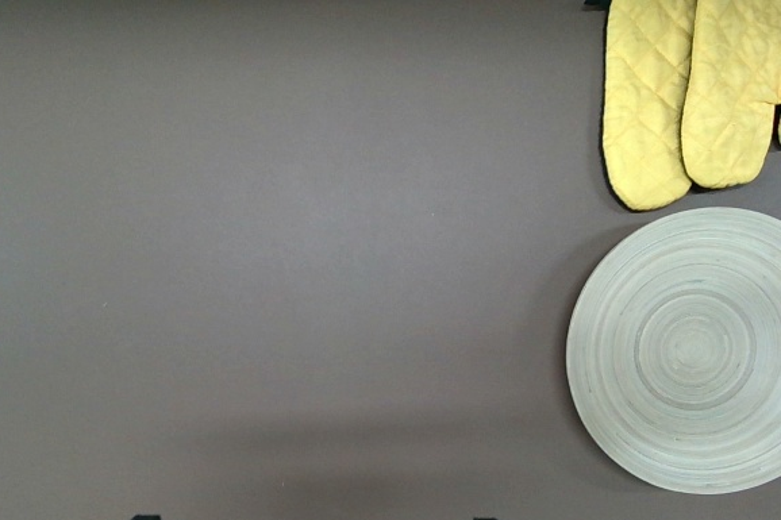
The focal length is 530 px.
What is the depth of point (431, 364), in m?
0.574
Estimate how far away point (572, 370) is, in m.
0.550
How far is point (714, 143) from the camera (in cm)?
52.5
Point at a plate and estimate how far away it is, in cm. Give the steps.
Position in the image: (674, 334)
Endpoints: (673, 215), (673, 489)
Size in the image = 489 - 215 = 274 px
True size: about 28.8 cm
Distance from the camera = focal length * true size / size in the image = 530 * 28.8 / 274 = 55.7 cm
